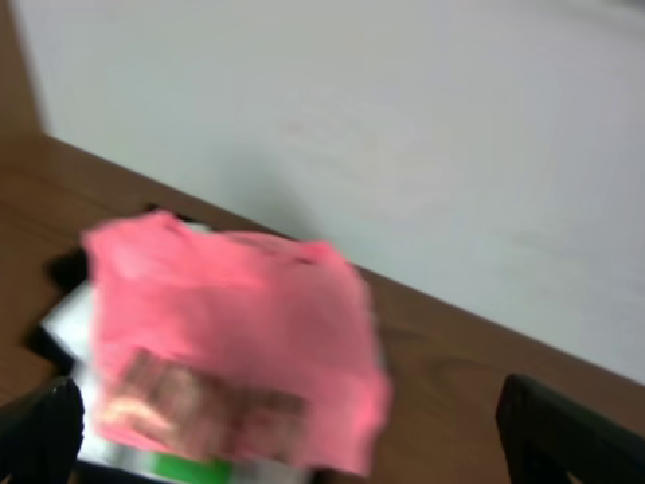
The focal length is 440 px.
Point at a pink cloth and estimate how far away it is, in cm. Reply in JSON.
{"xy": [241, 303], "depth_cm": 38.9}
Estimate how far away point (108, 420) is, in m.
0.32
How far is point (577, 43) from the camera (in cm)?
33.5
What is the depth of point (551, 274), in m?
0.49
